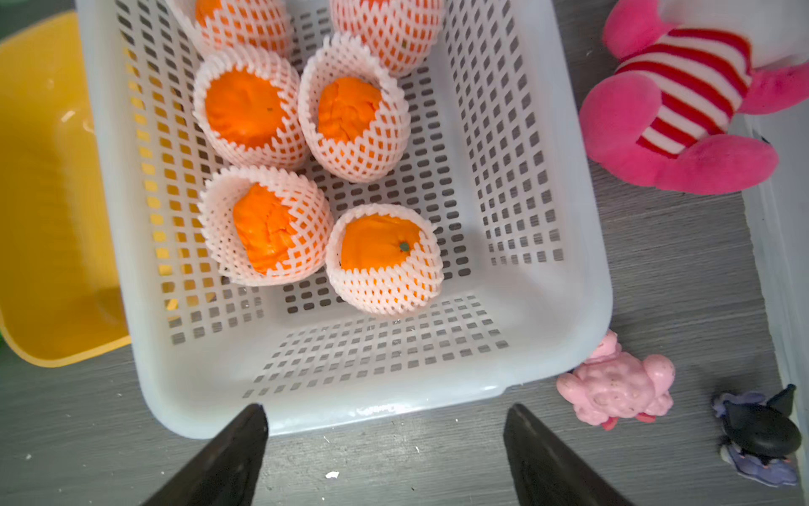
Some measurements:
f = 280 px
Quick check: fingertips to the white basket located at (x=350, y=393), along the approach axis, how far? In metres, please.
Answer:
approximately 0.050 metres
State the lateral offset of the white basket located at (x=350, y=393) with respect to the gripper tips. In metres, please.
Answer:
left 0.024 metres
